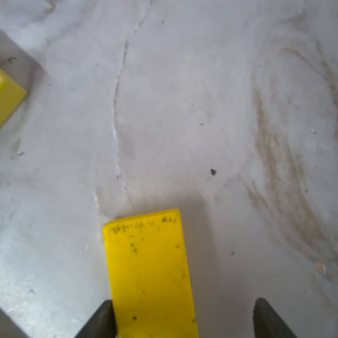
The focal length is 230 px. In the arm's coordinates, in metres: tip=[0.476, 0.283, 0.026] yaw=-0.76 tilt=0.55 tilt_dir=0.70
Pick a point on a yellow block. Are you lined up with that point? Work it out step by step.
Yellow block: pixel (152, 280)
Where the gripper would land: (187, 312)
Offset right in the image ≈ -0.014 m
Offset up in the image ≈ 0.016 m
Image right, in the arm's axes = (cos(yaw), sin(yaw)) = (cos(-0.76), sin(-0.76)) = (0.725, -0.689)
Image up, in the arm's axes = (-sin(yaw), cos(yaw)) = (0.689, 0.725)
Move = offset right · image right + offset up · image up = -0.014 · (0.725, -0.689) + 0.016 · (0.689, 0.725) = (0.001, 0.021) m
New position = tip + move = (0.476, 0.283) + (0.001, 0.021) = (0.477, 0.304) m
Length of the move = √(0.001² + 0.021²) = 0.021 m
Lined up (within 0.02 m)? 0.021 ≥ 0.02, so no
